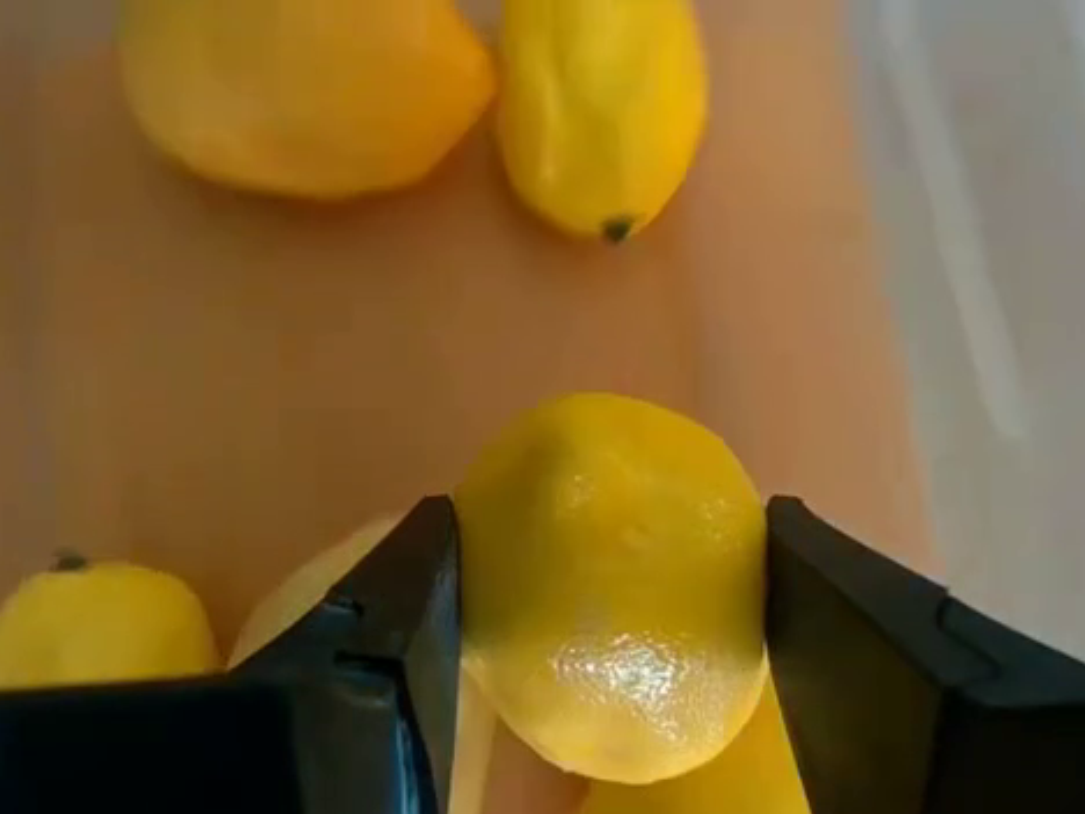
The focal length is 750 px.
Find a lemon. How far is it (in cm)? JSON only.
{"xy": [608, 499], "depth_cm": 9.5}
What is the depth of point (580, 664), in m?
0.094
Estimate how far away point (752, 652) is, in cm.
9.7
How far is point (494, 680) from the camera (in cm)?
9.8
